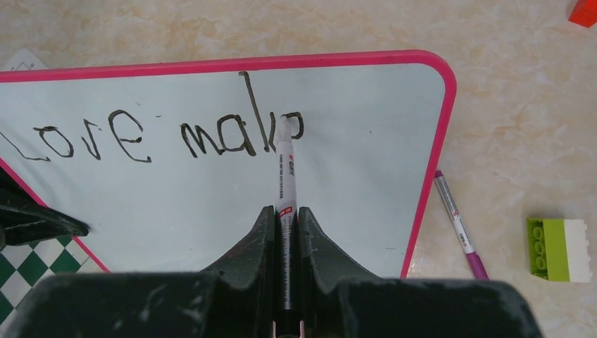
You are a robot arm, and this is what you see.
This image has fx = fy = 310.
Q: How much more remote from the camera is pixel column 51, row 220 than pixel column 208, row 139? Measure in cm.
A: 6.8
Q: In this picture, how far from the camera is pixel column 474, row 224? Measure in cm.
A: 35.3
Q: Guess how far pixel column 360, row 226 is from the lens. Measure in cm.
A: 26.3
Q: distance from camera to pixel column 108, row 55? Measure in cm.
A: 45.0
